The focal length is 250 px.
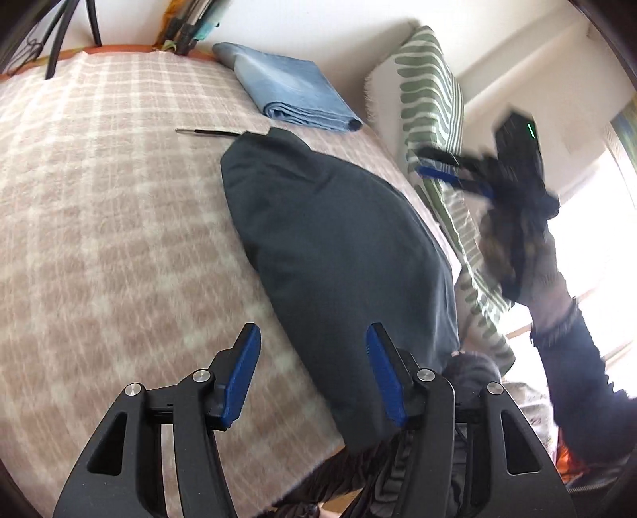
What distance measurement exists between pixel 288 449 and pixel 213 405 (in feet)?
0.375

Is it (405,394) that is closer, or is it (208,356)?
(405,394)

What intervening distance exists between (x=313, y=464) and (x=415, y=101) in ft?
2.450

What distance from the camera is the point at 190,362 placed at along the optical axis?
13.0cm

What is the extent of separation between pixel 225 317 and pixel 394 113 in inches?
26.02

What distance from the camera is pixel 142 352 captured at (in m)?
0.113

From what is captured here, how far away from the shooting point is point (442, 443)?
4.2cm

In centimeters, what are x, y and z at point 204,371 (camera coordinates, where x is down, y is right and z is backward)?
(3.8, -3.8, -7.3)

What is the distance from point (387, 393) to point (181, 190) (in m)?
0.210

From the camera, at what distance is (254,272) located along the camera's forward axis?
0.195 metres

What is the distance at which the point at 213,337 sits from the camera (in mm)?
148

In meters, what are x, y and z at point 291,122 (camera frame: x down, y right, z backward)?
(-0.218, -0.037, -0.337)

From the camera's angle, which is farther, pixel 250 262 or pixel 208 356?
pixel 250 262

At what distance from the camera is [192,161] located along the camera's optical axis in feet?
0.677

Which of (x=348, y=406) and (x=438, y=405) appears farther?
(x=348, y=406)

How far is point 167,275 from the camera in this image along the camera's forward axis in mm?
147

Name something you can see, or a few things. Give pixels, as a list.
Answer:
- blown-out window [613,223]

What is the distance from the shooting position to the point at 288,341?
0.597ft
